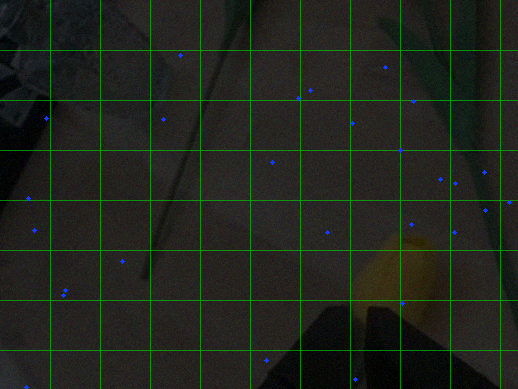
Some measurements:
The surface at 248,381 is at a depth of 30 centimeters.
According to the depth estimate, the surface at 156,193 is 43 centimeters from the camera.
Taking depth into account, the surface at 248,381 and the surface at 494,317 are 14 centimeters apart.
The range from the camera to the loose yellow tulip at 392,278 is 23 centimeters.
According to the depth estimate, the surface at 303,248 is 31 centimeters from the camera.
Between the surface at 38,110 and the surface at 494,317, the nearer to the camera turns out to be the surface at 494,317.
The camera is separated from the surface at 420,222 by 27 centimeters.
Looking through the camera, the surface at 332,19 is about 36 centimeters away.
